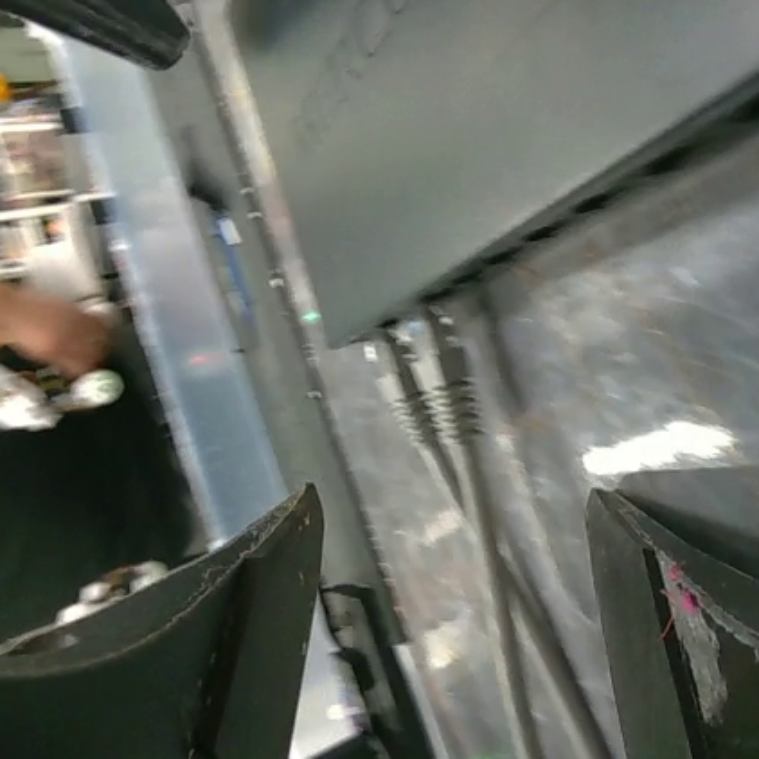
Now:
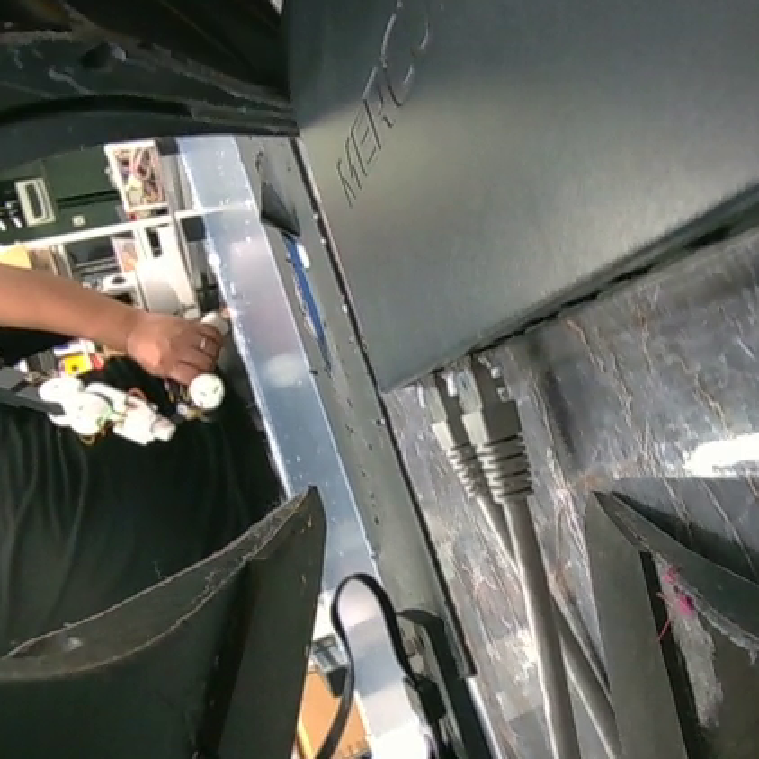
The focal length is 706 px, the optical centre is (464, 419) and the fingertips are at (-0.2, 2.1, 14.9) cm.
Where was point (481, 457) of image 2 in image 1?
[431, 402]
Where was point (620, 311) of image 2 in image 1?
[567, 255]
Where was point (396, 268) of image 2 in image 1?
[357, 218]
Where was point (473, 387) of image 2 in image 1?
[427, 334]
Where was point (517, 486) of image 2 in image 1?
[467, 428]
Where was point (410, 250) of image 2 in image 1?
[371, 201]
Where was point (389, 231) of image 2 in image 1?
[352, 181]
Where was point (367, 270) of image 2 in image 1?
[319, 225]
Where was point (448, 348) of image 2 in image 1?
[407, 292]
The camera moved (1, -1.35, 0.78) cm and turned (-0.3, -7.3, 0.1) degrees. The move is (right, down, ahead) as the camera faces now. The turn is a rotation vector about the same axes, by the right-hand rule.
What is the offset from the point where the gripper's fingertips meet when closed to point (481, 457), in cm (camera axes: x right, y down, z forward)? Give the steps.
Same point in image 1: (431, 402)
Lens distortion: small
Corrected for the turn = (431, 402) rotated by (0.3, 7.3, -0.1) degrees = (521, 398)
Shift in y = 398 - 457 = -59 px
Pixels from centre = 398 - 419 = -21 px
Depth = (focal length * move down - pixels from centre * move ahead) / shift = (706 * (-1.35) - (-21) * 0.78) / (-59) = (-953.1 - (-16.38)) / (-59) = -936.72 / (-59) = 15.9 cm
Right of the camera = (x - centre x) * depth / focal length = (481 - 464) * 15.9 / 706 = 0.4 cm
Down from the camera = (y - centre y) * depth / focal length = (457 - 419) * 15.9 / 706 = 0.9 cm
Offset = (right, down, depth) - fingertips = (0.4, 0.9, 15.9) - (-0.2, 2.1, 14.9) = (0.6, -1.2, 1.0) cm
Is that point where the fingertips would close? no
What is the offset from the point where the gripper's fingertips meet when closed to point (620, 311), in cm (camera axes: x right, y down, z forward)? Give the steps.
Same point in image 1: (567, 255)
Lens distortion: small
Corrected for the turn = (567, 255) rotated by (0.3, 7.3, -0.1) degrees = (661, 246)
Shift in y = 246 - 311 = -65 px
Pixels from centre = 246 - 419 = -173 px
Depth = (focal length * move down - pixels from centre * move ahead) / shift = (706 * (-1.35) - (-173) * 0.78) / (-65) = (-953.1 - (-134.94)) / (-65) = -818.16 / (-65) = 12.6 cm
Right of the camera = (x - centre x) * depth / focal length = (620 - 464) * 12.6 / 706 = 2.8 cm
Down from the camera = (y - centre y) * depth / focal length = (311 - 419) * 12.6 / 706 = -1.9 cm
Offset = (right, down, depth) - fingertips = (2.8, -1.9, 12.6) - (-0.2, 2.1, 14.9) = (3.0, -4.0, -2.3) cm
Is that point where the fingertips would close? no
